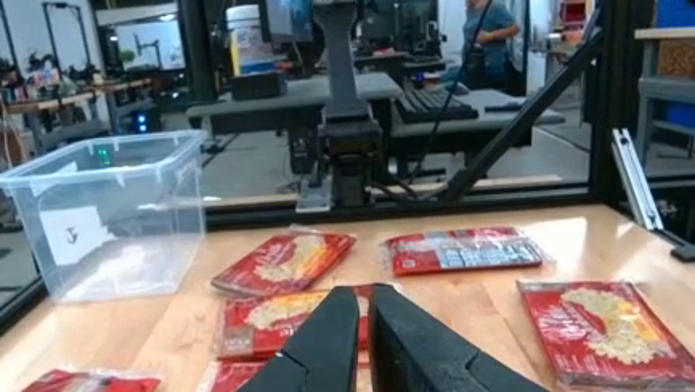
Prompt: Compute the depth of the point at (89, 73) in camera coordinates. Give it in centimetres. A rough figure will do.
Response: 475 cm

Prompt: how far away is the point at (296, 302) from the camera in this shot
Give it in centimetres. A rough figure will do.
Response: 49 cm

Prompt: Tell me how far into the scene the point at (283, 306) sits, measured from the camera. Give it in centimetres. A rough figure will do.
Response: 48 cm

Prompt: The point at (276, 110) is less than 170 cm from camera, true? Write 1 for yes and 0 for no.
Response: 1

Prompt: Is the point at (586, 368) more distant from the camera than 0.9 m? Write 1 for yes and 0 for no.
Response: 0

